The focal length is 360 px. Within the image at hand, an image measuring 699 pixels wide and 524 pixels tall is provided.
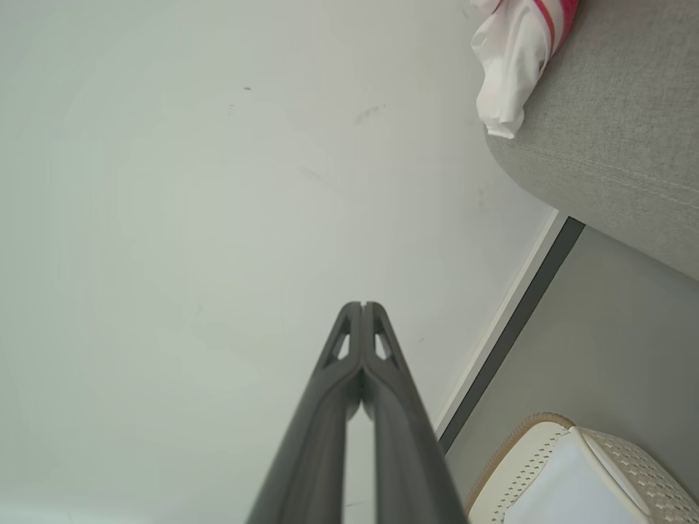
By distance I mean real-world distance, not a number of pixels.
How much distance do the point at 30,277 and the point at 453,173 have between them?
0.696 m

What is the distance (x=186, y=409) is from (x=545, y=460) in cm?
65.5

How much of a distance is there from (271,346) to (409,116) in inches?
18.09

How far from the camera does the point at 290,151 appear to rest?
0.536 metres

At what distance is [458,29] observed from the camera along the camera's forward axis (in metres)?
0.491

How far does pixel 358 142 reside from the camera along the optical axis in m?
0.538

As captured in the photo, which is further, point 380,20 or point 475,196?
point 475,196

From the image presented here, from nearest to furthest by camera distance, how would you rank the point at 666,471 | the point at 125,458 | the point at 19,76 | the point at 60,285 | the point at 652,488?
the point at 652,488, the point at 666,471, the point at 19,76, the point at 60,285, the point at 125,458

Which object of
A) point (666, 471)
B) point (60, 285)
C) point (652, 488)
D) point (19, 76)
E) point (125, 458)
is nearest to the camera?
point (652, 488)

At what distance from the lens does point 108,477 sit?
766 mm

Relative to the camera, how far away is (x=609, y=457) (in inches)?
13.79

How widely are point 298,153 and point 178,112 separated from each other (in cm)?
16.8

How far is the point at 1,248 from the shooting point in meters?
0.552

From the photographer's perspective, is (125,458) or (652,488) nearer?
(652,488)

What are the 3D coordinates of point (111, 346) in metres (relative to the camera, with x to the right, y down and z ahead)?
(-0.427, 0.152, 0.637)

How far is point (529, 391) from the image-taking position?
64.5 cm

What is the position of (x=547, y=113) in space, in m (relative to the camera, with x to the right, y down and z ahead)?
(0.152, -0.115, 0.273)

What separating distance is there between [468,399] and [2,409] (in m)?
0.945

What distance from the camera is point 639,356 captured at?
0.466 metres

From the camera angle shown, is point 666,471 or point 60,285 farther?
point 60,285

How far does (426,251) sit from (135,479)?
2.701 ft

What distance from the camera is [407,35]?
1.606 ft

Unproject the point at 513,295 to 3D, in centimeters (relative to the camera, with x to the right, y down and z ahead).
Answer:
(31.2, 6.4, 66.1)
